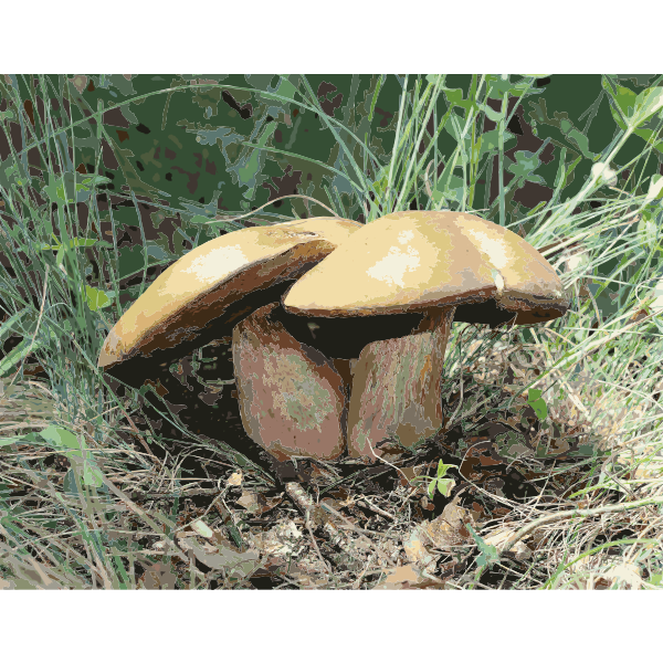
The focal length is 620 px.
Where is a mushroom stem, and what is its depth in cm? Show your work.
Position in the image: (290, 388)
Edges: (255, 313), (322, 459)
Size in pixels = √((322 - 255)² + (459 - 313)²) = 161 px
Physical size ≈ 8.3 cm
Depth = focal length × physical size / size in pixels = 620 × 8.3 / 161 = 32.0 cm
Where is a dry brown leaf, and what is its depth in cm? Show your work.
Position in the image: (222, 556)
Edges: (180, 542), (258, 567)
Size in pixels = √((258 - 180)² + (567 - 542)²) = 82 px
Physical size ≈ 3.4 cm
Depth = focal length × physical size / size in pixels = 620 × 3.4 / 82 = 25.7 cm
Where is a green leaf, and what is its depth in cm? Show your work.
Position in the image: (75, 244)
Edges: (39, 246), (112, 244)
Size in pixels = √((112 - 39)² + (246 - 244)²) = 73 px
Physical size ≈ 3.9 cm
Depth = focal length × physical size / size in pixels = 620 × 3.9 / 73 = 33.1 cm
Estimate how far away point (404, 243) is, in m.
0.26
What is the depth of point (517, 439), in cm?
33.3
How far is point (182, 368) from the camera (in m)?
0.38
